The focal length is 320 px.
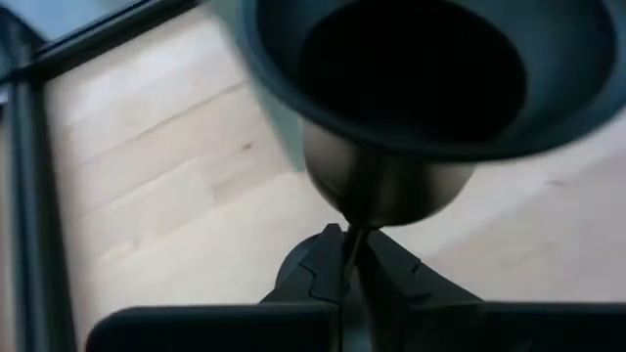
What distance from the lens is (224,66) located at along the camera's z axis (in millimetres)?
262

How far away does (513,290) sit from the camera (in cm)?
17.1

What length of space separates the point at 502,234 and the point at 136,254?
0.231 metres

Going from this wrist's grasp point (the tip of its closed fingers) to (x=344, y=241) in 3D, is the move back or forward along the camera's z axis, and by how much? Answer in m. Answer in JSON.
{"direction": "back", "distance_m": 0.019}

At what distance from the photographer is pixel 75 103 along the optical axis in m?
0.273

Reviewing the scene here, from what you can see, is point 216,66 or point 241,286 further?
point 216,66

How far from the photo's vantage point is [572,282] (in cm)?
16.8

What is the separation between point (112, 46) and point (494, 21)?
1.078 ft

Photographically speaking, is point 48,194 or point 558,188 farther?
point 48,194

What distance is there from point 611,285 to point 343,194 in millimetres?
183

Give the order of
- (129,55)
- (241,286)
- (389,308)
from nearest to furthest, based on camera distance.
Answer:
(389,308) → (241,286) → (129,55)

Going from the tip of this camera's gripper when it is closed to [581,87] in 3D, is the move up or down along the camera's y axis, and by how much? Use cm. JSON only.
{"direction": "up", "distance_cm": 3.7}

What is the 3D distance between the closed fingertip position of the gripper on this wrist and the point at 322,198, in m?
0.098

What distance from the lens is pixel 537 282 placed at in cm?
17.0

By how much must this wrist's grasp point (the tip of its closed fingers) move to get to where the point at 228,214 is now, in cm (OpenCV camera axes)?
(-6.9, 0.5, 10.3)

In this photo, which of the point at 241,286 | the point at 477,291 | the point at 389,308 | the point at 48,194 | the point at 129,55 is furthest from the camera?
the point at 129,55

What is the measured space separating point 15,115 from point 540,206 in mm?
386

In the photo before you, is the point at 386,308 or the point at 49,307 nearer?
the point at 386,308

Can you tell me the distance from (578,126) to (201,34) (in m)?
0.298

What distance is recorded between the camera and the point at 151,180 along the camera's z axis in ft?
0.758

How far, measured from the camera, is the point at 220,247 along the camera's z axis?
20.5 centimetres

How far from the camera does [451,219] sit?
0.622ft

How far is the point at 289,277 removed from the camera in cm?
6.9

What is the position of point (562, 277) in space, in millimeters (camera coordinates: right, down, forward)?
(134, 53, 169)

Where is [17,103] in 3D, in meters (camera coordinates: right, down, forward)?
(-0.246, -0.063, 0.258)

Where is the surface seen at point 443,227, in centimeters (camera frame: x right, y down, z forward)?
(7.6, 2.9, 18.9)

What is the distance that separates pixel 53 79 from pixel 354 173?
0.348 metres
